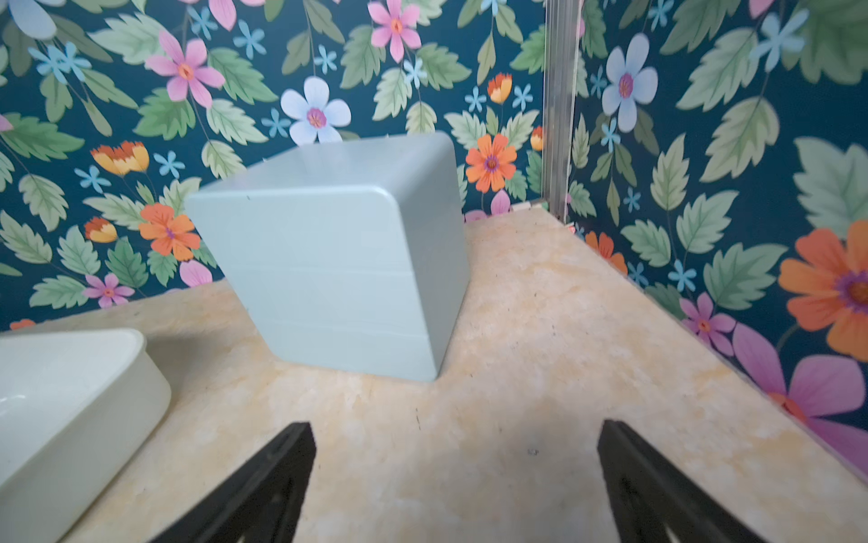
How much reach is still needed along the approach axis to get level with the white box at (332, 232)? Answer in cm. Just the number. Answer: 12.4
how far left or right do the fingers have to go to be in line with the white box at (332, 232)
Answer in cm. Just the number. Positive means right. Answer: -7.3
